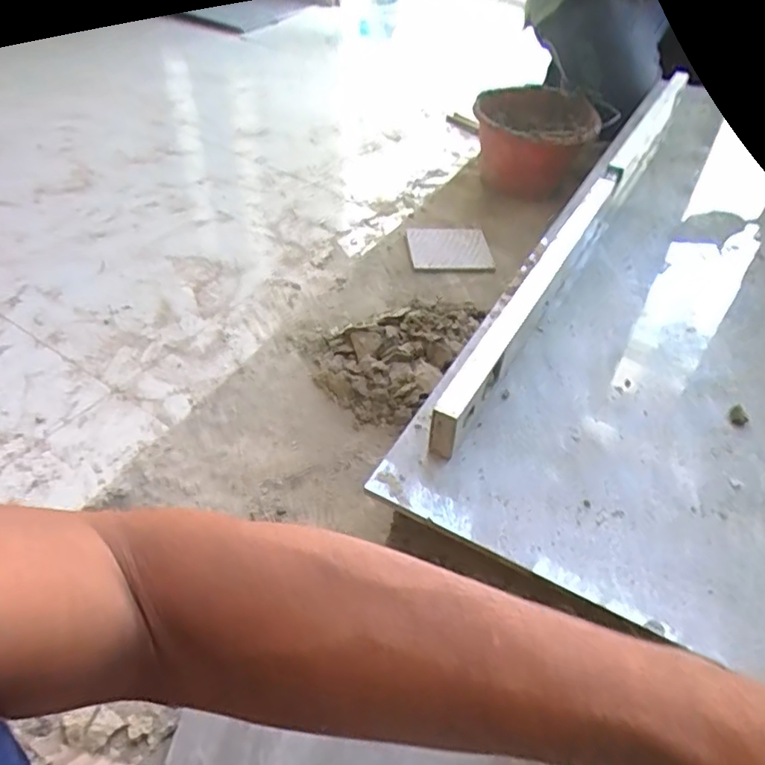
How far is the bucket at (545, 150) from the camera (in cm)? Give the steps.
Opposite edges: (478, 129), (601, 129)
Actual size ≈ 25.2 cm
Size in pixels = 601 - 478 = 123 px
Focal length ≈ 590 px
Distance = focal length * actual size / size in pixels = 590 * 25.2 / 123 = 120.9 cm
